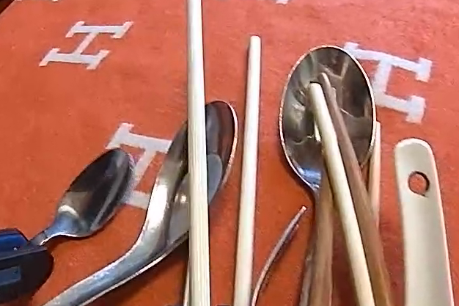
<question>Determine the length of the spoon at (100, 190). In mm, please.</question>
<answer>Roughly 48 millimeters</answer>
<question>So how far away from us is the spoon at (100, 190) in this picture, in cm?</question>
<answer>Roughly 19.4 centimeters</answer>
